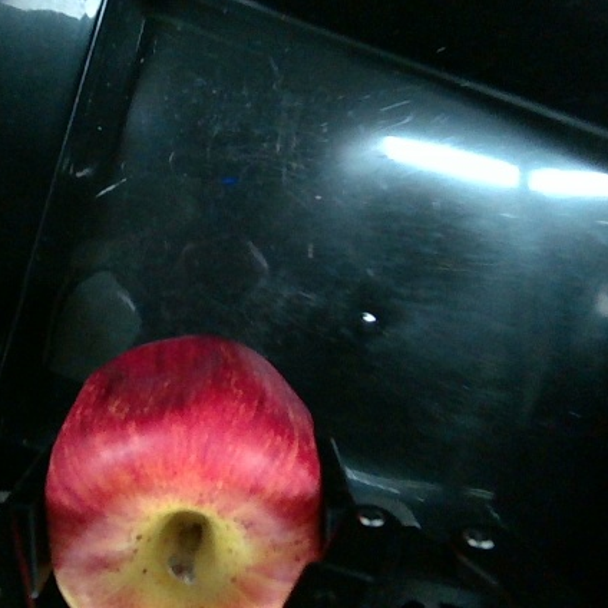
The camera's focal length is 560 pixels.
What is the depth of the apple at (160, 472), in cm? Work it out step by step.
True size ≈ 6.0 cm
Endpoints: (48, 472), (320, 472)
Apparent size = 320 − 48 = 272 px
Distance from the camera = focal length × true size ÷ apparent size = 560 × 6.0 ÷ 272 = 12.4 cm
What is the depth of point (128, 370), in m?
0.137
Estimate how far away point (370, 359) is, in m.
0.253
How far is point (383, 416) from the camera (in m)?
0.258
